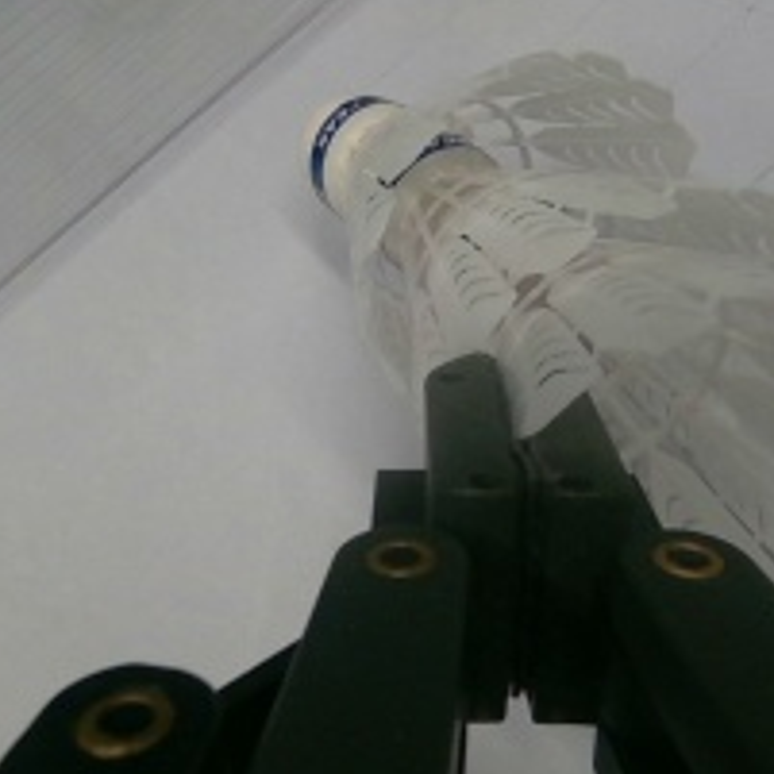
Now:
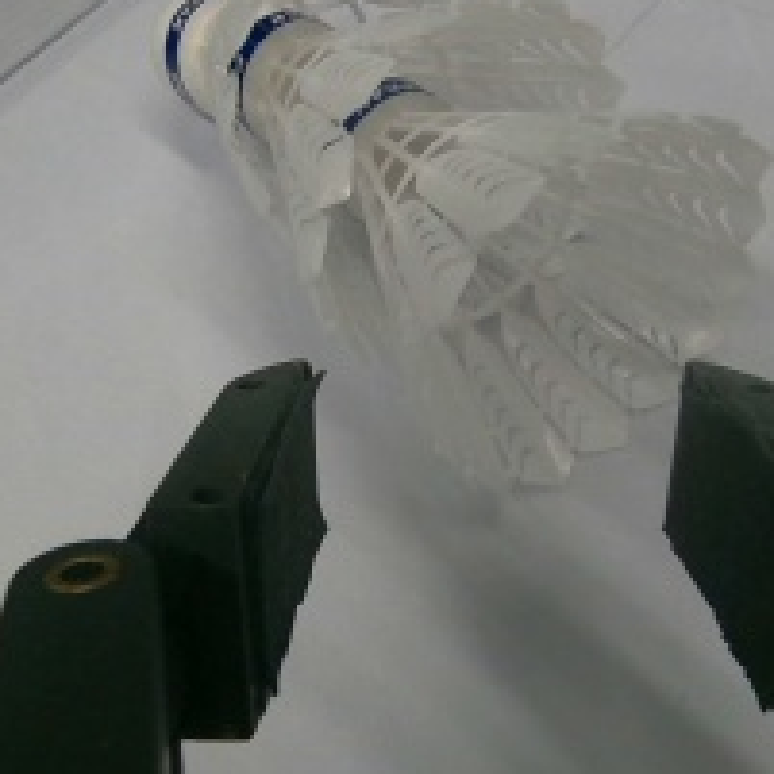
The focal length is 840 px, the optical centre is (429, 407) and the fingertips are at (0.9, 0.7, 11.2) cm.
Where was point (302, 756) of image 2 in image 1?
out of view
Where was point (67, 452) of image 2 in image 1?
[191, 562]
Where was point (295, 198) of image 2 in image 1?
[429, 339]
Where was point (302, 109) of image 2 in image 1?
[463, 247]
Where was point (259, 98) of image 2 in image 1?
[404, 216]
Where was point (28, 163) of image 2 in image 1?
[174, 243]
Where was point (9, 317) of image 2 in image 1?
[148, 408]
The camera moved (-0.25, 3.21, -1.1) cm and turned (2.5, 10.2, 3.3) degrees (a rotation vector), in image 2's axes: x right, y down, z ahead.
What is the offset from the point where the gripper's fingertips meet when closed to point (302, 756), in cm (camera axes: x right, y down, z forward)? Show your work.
Match in image 1: out of view, so can't triangulate
Depth by eye ≈ 12.8 cm
Right of the camera = (x − centre x) × depth ÷ focal length = (302 − 429) × 12.8 ÷ 840 = -1.9 cm
Down from the camera = (y − centre y) × depth ÷ focal length = (756 − 407) × 12.8 ÷ 840 = 5.3 cm
From the fingertips = (right, down, depth) − fingertips = (-1.9, 5.3, 12.8) − (0.9, 0.7, 11.2) = (-2.8, 4.6, 1.6) cm
Would the fingertips close on that exact spot? no
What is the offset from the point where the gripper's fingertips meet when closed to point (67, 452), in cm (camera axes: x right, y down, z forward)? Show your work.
Match in image 1: (191, 562)
Lens distortion: small
With the camera's turn undone = (191, 562) rotated by (-2.5, -10.2, -3.3) degrees = (27, 632)
Shift in y = 632 − 452 = 180 px
Pixels from centre = 632 − 407 = 225 px
Depth = (focal length × move down − pixels from centre × move ahead) ÷ shift = (840 × 3.21 − 225 × (-1.1)) ÷ 180 = (2696.4 − (-247.5)) ÷ 180 = 2943.9 ÷ 180 = 16.4 cm
Right of the camera = (x − centre x) × depth ÷ focal length = (67 − 429) × 16.4 ÷ 840 = -7.1 cm
Down from the camera = (y − centre y) × depth ÷ focal length = (452 − 407) × 16.4 ÷ 840 = 0.9 cm
From the fingertips = (right, down, depth) − fingertips = (-7.1, 0.9, 16.4) − (0.9, 0.7, 11.2) = (-8.0, 0.2, 5.2) cm
Would the fingertips close on that exact spot? no
